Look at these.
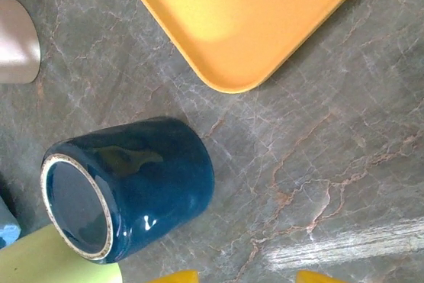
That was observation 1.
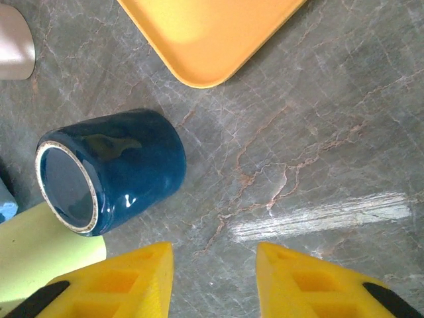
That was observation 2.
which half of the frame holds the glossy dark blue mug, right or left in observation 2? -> left
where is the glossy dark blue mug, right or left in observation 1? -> left
